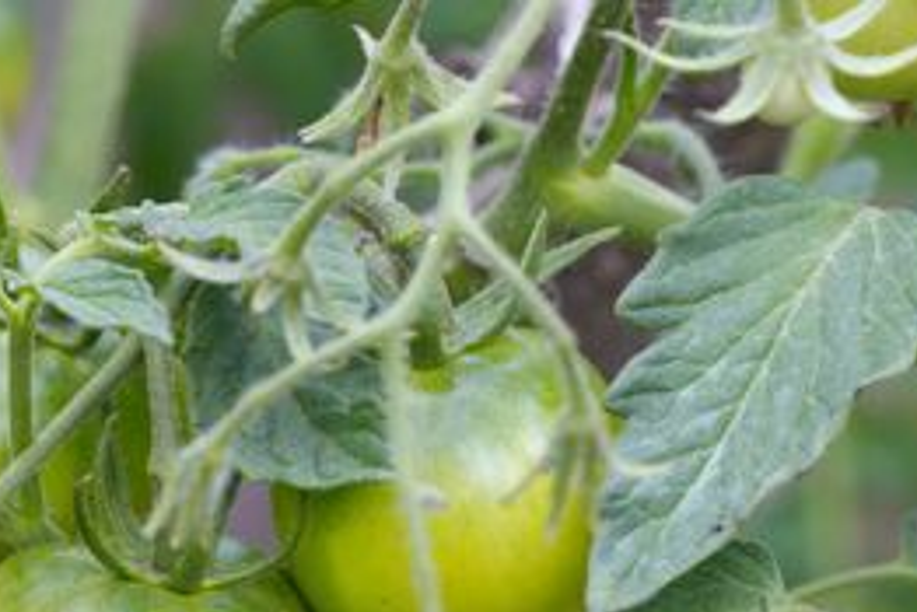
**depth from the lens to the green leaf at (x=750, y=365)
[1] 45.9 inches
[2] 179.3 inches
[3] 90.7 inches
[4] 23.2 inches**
4

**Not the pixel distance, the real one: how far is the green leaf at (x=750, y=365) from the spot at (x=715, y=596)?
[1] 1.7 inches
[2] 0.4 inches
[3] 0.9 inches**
1

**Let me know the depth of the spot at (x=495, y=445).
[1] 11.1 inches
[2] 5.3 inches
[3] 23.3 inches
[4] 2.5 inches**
3

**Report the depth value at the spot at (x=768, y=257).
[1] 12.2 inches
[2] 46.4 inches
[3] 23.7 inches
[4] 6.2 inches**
3

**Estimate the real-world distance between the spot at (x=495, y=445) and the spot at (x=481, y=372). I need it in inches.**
0.6 inches.

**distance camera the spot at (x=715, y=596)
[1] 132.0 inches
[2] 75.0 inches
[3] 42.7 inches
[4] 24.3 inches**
4

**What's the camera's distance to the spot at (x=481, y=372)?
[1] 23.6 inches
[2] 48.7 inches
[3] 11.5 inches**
1

